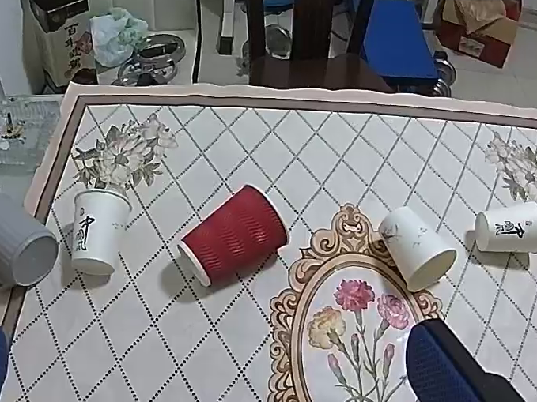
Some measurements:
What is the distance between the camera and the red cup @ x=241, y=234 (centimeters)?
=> approx. 53.9 cm
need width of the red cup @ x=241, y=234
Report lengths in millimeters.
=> approx. 78 mm
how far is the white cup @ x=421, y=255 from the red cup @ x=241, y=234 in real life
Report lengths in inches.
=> approx. 8.3 in
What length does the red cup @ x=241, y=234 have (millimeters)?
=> approx. 112 mm
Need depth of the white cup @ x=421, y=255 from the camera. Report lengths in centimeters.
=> approx. 51.1 cm
